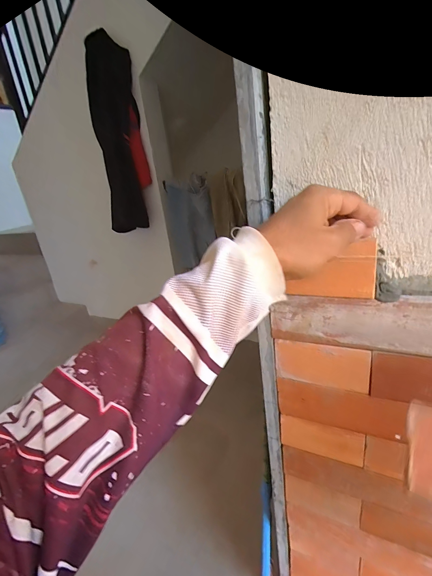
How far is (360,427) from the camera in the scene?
0.38 m

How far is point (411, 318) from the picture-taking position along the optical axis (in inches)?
11.87

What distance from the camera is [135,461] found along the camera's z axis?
0.22 meters

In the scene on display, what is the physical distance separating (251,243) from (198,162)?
1.72 meters

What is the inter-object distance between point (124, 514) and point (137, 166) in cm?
137.4

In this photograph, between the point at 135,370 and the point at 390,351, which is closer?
the point at 135,370

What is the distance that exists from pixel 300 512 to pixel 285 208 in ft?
1.64

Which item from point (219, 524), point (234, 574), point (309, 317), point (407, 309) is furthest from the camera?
point (219, 524)

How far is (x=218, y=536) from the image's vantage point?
87.2 centimetres

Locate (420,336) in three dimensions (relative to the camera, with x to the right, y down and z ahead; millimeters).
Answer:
(208, 49, 305)

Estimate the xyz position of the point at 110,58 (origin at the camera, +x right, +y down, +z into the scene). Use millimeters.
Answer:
(-455, -987, 1292)

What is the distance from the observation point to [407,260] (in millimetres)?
307

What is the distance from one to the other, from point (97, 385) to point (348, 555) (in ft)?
1.74

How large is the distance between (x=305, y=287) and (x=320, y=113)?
17.4cm

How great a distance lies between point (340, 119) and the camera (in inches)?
11.23

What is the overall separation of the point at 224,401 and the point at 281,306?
109.8 cm

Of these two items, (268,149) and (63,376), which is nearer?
(63,376)

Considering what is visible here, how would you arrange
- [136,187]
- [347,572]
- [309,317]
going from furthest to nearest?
[136,187], [347,572], [309,317]

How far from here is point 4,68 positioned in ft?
6.32

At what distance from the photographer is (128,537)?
83.0 centimetres

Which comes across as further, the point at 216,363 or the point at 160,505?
the point at 160,505

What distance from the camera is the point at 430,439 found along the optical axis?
0.772ft

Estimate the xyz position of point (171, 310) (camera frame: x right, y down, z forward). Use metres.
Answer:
(-0.033, 0.017, 0.225)
